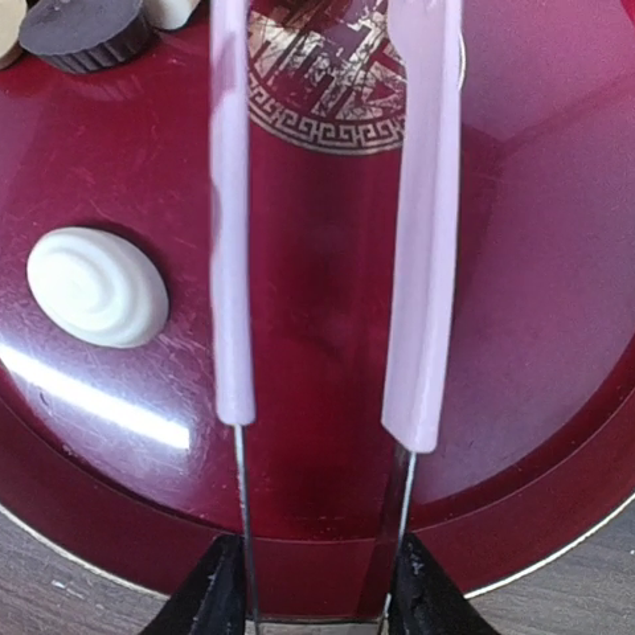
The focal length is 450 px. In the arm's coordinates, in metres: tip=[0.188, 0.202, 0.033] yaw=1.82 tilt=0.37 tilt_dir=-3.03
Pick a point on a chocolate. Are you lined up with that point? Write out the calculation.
Chocolate: at (81, 36)
Where the gripper would land: (312, 509)
Error right in the picture ≈ -0.054 m
Error up in the picture ≈ 0.124 m
Picture right, in the arm's axes = (cos(yaw), sin(yaw)) = (cos(1.82), sin(1.82)) = (-0.247, 0.969)
Picture up, in the arm's axes = (-sin(yaw), cos(yaw)) = (-0.969, -0.247)
Move = error right · picture right + error up · picture up = -0.054 · (-0.247, 0.969) + 0.124 · (-0.969, -0.247) = (-0.107, -0.083) m
Goal = tip + move = (0.188, 0.202) + (-0.107, -0.083) = (0.081, 0.119) m
Distance to move = √((-0.107)² + (-0.083)²) = 0.135 m
Lined up (within 0.02 m)? 0.135 ≥ 0.02, so no
